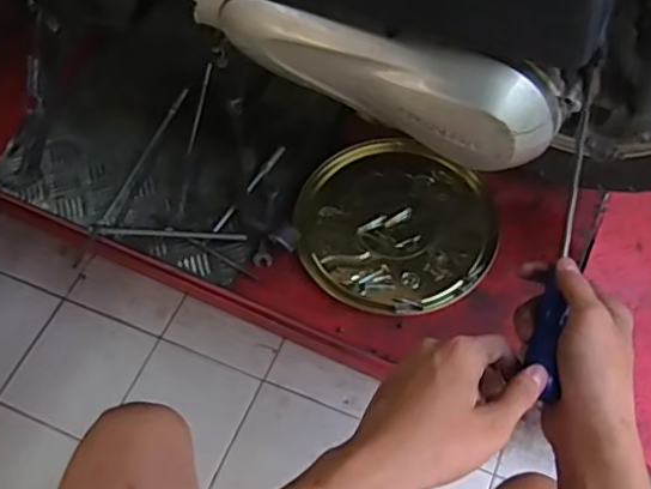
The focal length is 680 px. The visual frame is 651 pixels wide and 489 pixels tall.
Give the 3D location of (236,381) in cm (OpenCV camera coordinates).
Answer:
(-14.8, 22.9, 113.8)

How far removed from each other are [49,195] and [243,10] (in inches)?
17.94

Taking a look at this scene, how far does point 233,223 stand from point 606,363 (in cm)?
58.6

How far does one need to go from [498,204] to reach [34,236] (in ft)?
2.880

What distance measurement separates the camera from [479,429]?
14.48 inches

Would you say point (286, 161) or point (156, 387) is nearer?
point (286, 161)

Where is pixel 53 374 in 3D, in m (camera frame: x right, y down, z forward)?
(-0.458, 0.219, 1.168)

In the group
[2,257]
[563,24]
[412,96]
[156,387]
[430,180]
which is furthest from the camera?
[2,257]

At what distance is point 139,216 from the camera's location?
91.0cm

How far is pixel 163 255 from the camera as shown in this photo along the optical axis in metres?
0.889

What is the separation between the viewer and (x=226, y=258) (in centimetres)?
87.5

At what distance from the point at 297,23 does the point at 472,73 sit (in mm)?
171

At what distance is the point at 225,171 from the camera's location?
0.923 m

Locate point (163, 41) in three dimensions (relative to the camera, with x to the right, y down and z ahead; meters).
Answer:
(-0.236, -0.296, 1.000)

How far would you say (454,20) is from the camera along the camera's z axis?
56.1 cm

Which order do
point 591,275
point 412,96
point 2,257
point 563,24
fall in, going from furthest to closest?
point 2,257, point 591,275, point 412,96, point 563,24

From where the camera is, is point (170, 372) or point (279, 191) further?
point (170, 372)

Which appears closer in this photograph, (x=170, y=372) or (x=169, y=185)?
(x=169, y=185)

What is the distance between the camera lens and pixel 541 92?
591 millimetres

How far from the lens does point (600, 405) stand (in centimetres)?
38.8

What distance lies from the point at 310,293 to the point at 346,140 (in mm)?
262

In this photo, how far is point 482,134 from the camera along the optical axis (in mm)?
611

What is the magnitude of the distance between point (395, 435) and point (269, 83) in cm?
70.1
